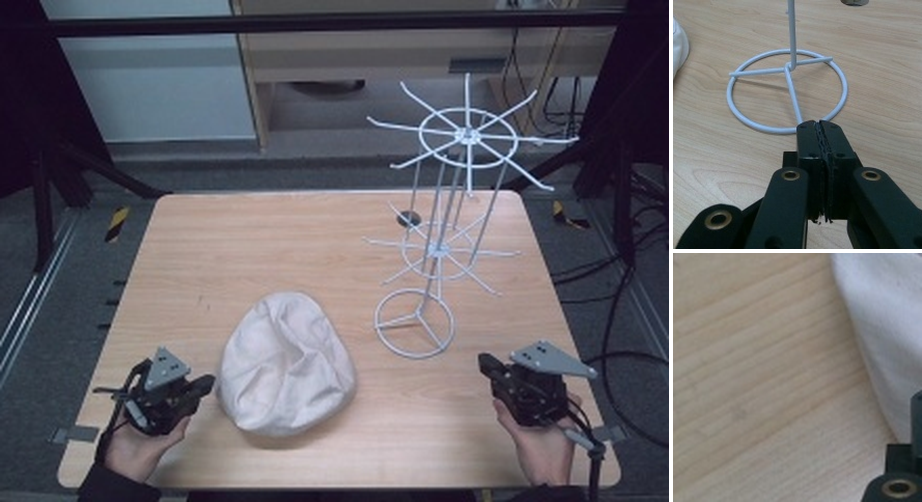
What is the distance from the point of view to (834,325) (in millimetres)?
185

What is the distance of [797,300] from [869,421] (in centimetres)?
7.0

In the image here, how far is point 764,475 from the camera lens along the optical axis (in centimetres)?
15.7

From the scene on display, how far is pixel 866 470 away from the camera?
5.83 inches

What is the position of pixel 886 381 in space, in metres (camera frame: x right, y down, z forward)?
(0.034, 0.001, 0.157)

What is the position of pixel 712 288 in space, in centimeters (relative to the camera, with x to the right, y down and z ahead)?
(-3.7, -4.1, 21.2)

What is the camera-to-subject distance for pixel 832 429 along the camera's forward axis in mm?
160

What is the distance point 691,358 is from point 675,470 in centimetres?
4.9

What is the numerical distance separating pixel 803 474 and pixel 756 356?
0.187 feet

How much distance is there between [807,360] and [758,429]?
3.5 centimetres

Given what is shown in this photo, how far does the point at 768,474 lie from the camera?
157 mm

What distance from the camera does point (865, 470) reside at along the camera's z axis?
14.8 centimetres

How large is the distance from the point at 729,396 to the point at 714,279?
6.7cm

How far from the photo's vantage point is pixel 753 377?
0.593ft

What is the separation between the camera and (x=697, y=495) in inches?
6.27

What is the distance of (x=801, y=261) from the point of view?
0.210 m

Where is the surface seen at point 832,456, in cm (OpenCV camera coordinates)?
(1.3, 2.9, 15.4)

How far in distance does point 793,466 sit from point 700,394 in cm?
5.1
